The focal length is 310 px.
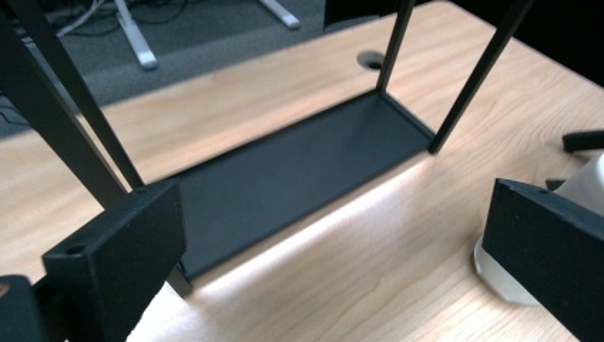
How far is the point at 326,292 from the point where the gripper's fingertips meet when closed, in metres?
0.188

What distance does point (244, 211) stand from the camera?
0.291m

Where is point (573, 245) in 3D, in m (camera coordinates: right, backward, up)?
(0.059, -0.066, -0.016)

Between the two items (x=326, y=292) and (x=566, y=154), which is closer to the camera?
(x=326, y=292)

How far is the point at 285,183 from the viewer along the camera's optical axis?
31.2cm

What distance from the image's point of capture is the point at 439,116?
1.330 ft

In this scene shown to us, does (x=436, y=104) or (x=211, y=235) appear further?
(x=436, y=104)

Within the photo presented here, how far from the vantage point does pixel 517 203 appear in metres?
0.080

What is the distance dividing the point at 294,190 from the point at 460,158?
0.202 meters

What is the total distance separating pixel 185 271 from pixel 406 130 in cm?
28.5

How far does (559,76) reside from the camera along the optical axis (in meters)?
0.487

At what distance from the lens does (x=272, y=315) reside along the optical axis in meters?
0.258

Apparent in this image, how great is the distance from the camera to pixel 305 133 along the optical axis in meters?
0.359

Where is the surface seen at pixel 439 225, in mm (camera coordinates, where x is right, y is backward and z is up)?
(140, -310, -56)

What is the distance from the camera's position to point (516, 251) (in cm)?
8.1

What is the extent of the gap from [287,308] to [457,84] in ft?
1.291

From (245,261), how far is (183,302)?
2.37 inches

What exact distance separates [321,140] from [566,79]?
1.416 feet

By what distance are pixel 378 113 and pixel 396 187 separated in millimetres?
108

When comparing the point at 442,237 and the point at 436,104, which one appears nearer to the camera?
the point at 442,237

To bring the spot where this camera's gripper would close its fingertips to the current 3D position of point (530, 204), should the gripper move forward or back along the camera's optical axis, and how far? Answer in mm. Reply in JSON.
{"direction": "back", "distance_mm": 36}

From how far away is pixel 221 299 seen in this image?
259 mm

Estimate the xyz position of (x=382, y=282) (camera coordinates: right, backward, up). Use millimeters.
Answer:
(74, -278, -102)

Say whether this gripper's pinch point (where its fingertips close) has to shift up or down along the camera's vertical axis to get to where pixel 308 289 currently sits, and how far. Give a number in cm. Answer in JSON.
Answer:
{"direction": "down", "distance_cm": 9.8}

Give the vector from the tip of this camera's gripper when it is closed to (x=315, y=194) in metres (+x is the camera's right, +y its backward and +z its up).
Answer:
(0.004, -0.195, -0.017)
